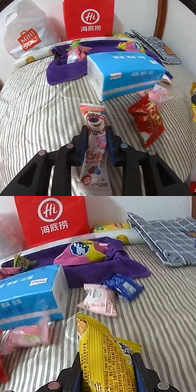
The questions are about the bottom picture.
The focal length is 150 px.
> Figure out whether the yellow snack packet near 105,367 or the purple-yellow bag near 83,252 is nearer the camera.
The yellow snack packet
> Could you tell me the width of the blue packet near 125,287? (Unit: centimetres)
Approx. 5.5 cm
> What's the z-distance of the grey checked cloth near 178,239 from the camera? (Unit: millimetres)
Approx. 366 mm
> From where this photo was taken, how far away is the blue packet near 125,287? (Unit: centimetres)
Approx. 23.6 cm
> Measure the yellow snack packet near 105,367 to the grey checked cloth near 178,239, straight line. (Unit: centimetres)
Approx. 42.3 cm
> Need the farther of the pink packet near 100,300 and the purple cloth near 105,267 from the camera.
The purple cloth
